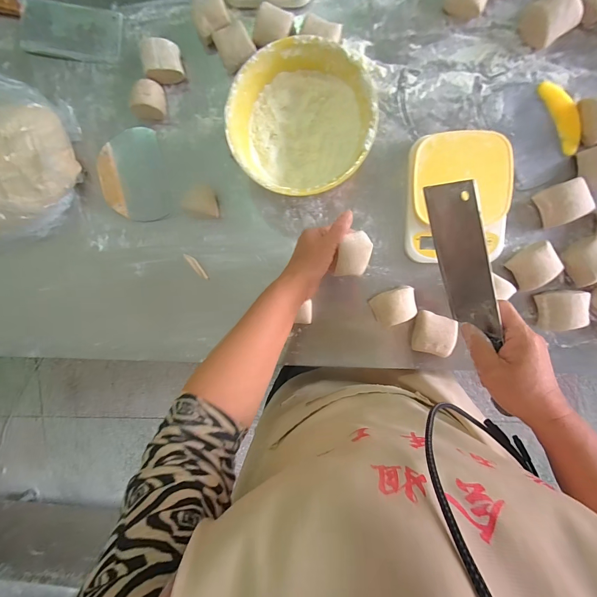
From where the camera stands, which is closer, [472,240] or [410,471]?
[410,471]

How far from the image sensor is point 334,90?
468 millimetres

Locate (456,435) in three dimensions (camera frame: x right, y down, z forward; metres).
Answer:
(0.145, 0.126, 0.288)

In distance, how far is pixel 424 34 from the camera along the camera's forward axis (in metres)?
0.485

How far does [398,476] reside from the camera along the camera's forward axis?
7.84 inches

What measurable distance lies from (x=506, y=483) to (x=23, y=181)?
712 millimetres

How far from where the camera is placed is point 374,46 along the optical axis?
1.638 ft

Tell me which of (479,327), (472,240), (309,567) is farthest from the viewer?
(479,327)

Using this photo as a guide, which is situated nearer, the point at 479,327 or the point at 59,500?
the point at 479,327

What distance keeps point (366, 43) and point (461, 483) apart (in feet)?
1.986

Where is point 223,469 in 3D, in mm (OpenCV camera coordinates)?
(-75, 169, 310)

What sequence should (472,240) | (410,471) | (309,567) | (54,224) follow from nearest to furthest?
(309,567), (410,471), (472,240), (54,224)

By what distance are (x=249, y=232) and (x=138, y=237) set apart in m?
0.203

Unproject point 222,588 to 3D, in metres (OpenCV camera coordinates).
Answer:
(-0.038, 0.144, 0.155)

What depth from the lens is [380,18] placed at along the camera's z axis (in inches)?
19.41

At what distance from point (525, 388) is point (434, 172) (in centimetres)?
32.7

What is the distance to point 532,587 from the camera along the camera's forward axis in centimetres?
15.4

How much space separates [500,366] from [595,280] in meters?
0.284

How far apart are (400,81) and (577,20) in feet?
0.807

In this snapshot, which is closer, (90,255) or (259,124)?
(259,124)

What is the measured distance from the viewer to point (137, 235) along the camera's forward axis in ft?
1.835

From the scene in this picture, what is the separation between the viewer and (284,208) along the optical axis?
21.03 inches

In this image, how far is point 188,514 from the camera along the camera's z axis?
235 millimetres
